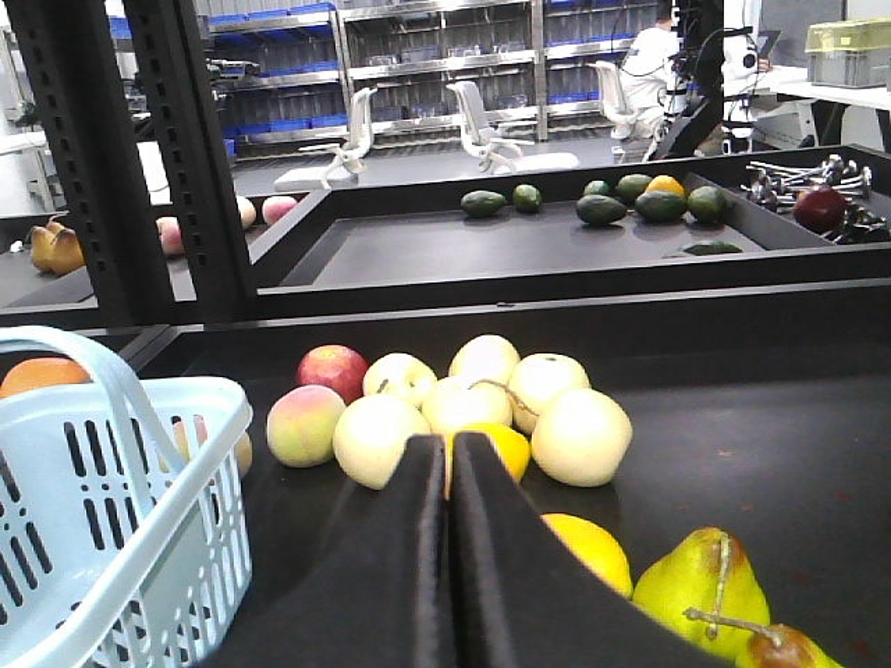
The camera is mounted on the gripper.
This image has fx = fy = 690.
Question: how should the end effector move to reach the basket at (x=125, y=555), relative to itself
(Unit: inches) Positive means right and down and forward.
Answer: [-5.7, 5.9, 6.3]

